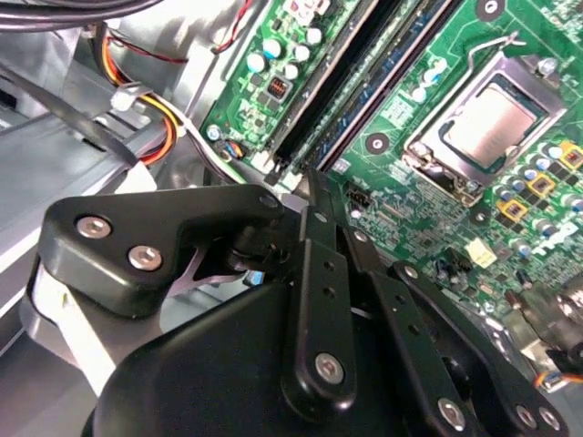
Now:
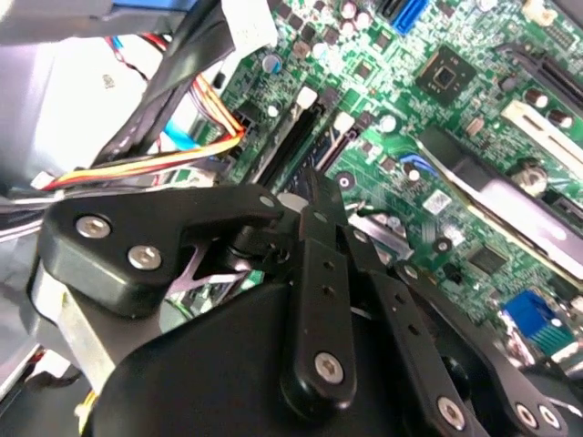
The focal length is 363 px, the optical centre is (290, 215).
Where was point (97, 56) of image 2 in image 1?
out of view
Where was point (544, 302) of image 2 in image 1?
out of view
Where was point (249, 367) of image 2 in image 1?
on the gripper
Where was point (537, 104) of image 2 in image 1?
out of view
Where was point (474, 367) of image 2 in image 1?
on the gripper
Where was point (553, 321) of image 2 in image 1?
out of view
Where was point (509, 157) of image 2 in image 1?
out of view
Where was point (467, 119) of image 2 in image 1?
out of view
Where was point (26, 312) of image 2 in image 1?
on the gripper
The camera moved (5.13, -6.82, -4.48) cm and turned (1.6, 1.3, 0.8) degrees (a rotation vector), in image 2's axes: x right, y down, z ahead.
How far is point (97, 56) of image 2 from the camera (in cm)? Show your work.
In image 1: out of view, so can't triangulate
Estimated depth ≈ 13.9 cm
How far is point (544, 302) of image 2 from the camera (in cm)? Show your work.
In image 1: out of view, so can't triangulate
Estimated depth ≈ 23.2 cm
